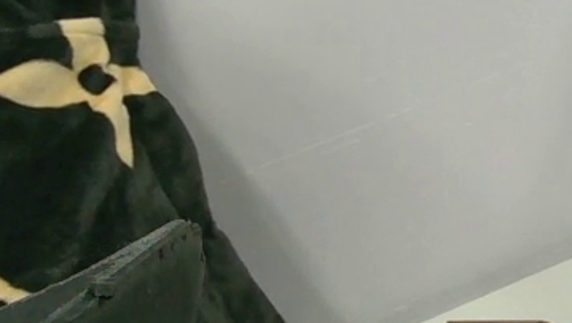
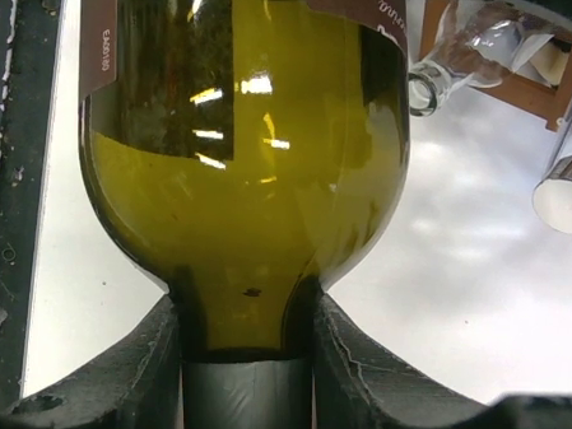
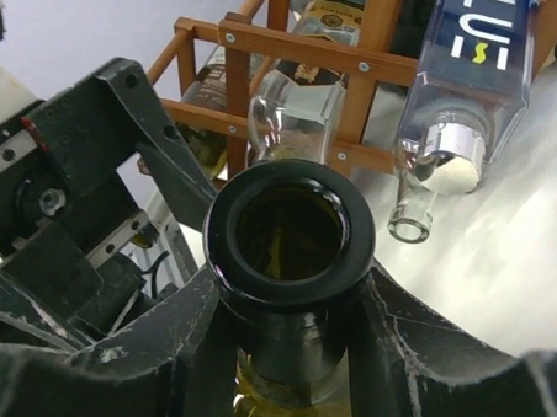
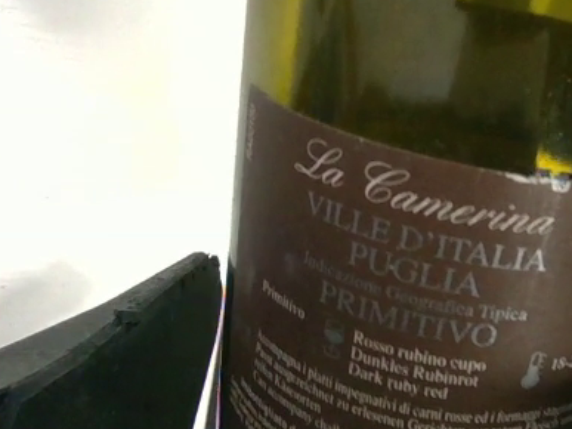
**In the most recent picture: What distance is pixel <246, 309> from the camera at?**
~9.5 centimetres

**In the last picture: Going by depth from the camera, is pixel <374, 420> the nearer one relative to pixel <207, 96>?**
yes

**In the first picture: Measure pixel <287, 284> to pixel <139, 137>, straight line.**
~27.6 centimetres

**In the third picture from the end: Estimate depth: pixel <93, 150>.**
~10.8 centimetres

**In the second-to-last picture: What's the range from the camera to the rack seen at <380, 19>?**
~35.5 centimetres

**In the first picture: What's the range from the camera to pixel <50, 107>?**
~48.1 centimetres

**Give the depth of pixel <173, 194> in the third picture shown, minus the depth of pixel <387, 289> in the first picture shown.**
-45.7 centimetres

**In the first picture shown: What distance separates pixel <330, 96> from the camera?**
~66.7 centimetres

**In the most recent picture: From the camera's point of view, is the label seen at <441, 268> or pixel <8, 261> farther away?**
pixel <8, 261>

